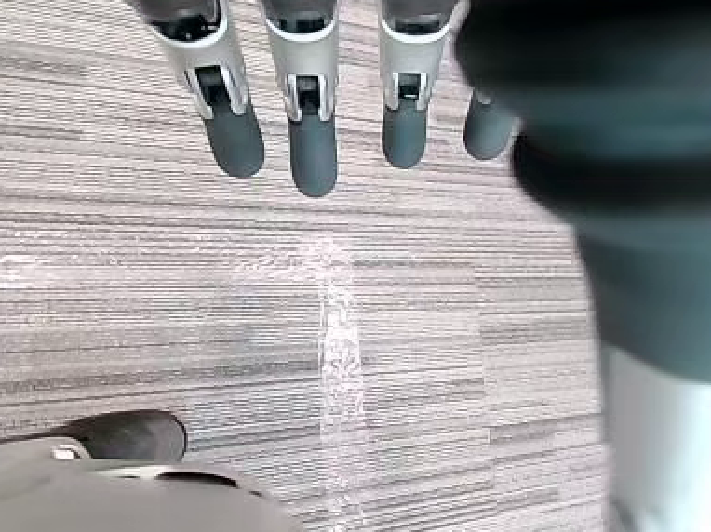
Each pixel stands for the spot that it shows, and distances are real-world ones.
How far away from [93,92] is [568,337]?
0.631 m

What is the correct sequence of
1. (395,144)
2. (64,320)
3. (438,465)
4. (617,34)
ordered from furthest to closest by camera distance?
1. (438,465)
2. (64,320)
3. (395,144)
4. (617,34)

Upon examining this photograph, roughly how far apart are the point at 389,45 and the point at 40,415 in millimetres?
502

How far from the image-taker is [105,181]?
54.5 cm

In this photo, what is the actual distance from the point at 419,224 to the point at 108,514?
0.550 meters

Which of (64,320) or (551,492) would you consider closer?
(64,320)

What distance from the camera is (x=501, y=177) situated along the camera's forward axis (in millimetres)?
735

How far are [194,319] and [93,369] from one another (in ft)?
0.323

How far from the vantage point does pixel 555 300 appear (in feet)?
2.443

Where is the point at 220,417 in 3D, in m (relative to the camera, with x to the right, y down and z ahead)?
(-0.132, 0.149, 0.561)

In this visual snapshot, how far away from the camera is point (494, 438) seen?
0.684 meters

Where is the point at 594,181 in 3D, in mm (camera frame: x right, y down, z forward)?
(29, -10, 66)

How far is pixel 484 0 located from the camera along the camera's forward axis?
0.063 metres

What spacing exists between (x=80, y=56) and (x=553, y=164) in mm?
591

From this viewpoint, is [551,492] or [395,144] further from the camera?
[551,492]

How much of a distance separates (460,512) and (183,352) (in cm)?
36.6

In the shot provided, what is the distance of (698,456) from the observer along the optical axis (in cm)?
7.6

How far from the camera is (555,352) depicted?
734mm

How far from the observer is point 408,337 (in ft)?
2.144

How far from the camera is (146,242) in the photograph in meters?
0.552

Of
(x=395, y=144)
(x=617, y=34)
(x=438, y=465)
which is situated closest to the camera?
(x=617, y=34)

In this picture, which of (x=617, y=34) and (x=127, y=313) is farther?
(x=127, y=313)

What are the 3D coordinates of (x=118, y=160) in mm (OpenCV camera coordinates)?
(-231, -103, 552)
